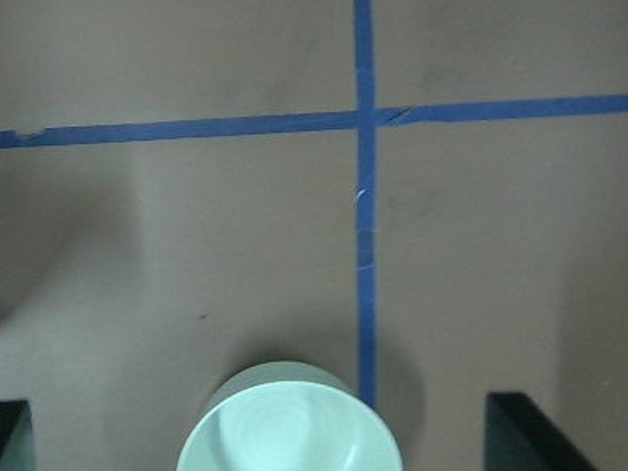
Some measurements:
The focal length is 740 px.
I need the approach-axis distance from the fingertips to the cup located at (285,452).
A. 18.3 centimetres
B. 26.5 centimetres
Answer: B.
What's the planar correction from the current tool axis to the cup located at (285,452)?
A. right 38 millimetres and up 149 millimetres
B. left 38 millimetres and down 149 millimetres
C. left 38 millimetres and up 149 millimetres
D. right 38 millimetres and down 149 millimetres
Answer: D.
